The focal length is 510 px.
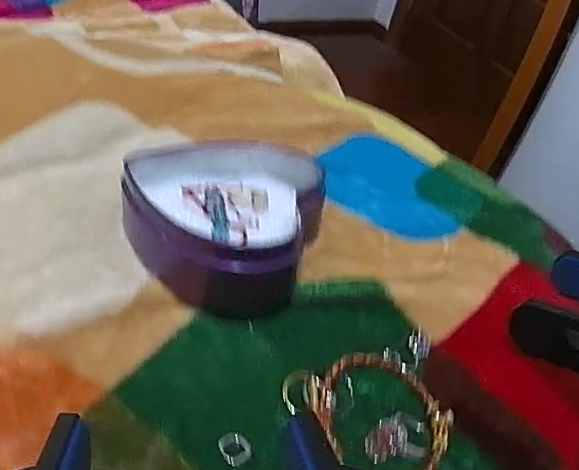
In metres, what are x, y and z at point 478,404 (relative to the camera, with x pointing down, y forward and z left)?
(0.071, 0.207, -0.086)

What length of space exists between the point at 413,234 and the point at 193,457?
0.585 feet

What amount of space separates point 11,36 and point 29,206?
6.93 inches

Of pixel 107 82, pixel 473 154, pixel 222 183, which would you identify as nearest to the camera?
pixel 222 183

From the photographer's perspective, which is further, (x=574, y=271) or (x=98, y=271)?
(x=98, y=271)

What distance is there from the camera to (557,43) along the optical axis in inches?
39.75

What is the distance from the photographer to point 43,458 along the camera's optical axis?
86 millimetres

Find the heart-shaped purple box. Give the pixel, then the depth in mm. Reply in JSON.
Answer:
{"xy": [223, 228], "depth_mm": 208}

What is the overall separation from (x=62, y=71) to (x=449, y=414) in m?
0.308

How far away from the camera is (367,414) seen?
195 mm

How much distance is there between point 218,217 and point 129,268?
0.156 feet

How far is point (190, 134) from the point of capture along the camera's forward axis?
316 millimetres

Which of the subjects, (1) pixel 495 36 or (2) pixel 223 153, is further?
(1) pixel 495 36

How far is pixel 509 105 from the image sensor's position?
115.6 centimetres

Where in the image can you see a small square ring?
[234, 448]

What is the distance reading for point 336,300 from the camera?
8.98 inches

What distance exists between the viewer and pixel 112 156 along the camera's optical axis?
0.288 meters

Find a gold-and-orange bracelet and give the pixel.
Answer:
[384, 419]

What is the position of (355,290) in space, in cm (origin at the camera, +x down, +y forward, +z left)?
(2.4, 23.1, -3.0)

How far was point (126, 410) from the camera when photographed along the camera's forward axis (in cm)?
16.9
